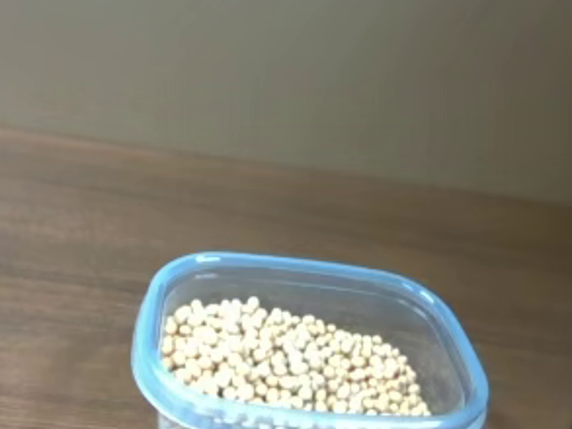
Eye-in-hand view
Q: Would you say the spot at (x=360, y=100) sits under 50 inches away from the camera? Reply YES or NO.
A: YES.
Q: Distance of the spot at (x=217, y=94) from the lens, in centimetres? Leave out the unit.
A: 60.5
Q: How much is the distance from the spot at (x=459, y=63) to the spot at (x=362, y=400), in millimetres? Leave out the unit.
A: 403
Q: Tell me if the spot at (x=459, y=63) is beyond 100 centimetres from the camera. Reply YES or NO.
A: NO.
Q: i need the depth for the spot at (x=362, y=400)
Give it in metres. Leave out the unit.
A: 0.316
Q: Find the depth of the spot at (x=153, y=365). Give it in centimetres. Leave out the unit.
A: 26.4
